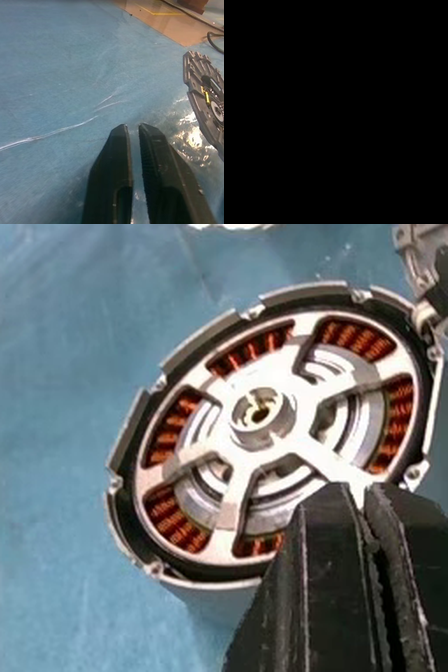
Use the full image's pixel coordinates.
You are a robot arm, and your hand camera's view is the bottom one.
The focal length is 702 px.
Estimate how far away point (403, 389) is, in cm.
16.2
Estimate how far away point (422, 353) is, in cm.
16.4
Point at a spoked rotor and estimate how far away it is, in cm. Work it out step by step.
Location: (278, 434)
Edge pixels: (113, 524), (426, 339)
Apparent span = sqrt((426 - 113)^2 + (524 - 339)^2) = 364 px
Physical span ≈ 8.9 cm
Distance = focal length * physical span / apparent span = 702 * 8.9 / 364 = 17.2 cm
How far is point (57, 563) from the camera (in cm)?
23.0
